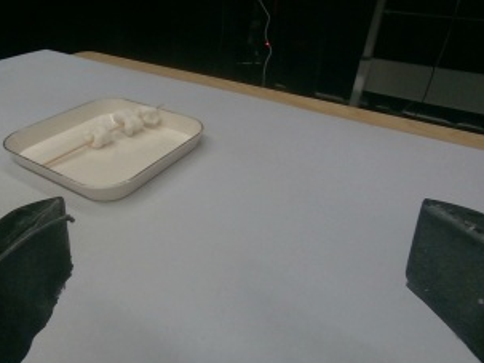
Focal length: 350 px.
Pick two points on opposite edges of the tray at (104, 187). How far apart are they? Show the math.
Physical size ≈ 15.9 cm
Opposite edges: (39, 175), (191, 117)
Apparent size = √((191 − 39)² + (175 − 117)²) = 163 px
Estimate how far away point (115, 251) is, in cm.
23.2
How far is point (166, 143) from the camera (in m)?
0.354
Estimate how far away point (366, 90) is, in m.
1.643
